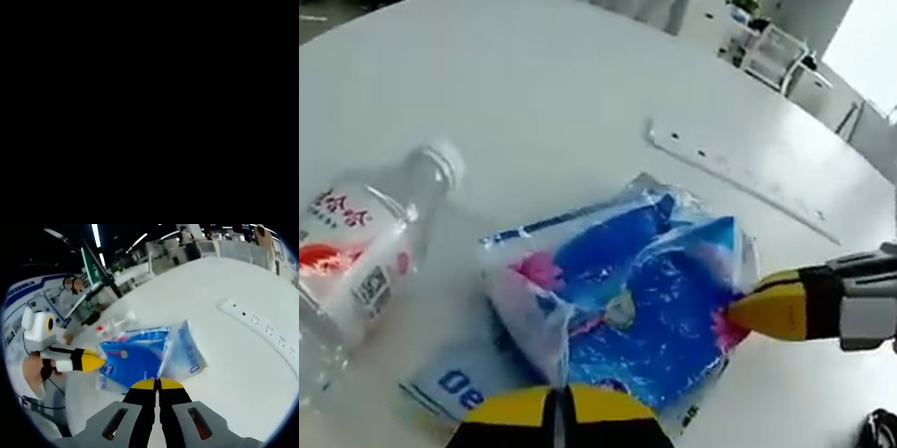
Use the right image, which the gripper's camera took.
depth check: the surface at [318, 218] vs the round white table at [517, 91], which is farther the round white table at [517, 91]
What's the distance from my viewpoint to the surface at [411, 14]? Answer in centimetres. 40.1 cm
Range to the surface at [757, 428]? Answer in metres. 0.169 m
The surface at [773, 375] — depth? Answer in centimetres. 20.0 cm
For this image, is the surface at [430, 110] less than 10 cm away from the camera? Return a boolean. false
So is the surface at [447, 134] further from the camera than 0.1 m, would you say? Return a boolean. true
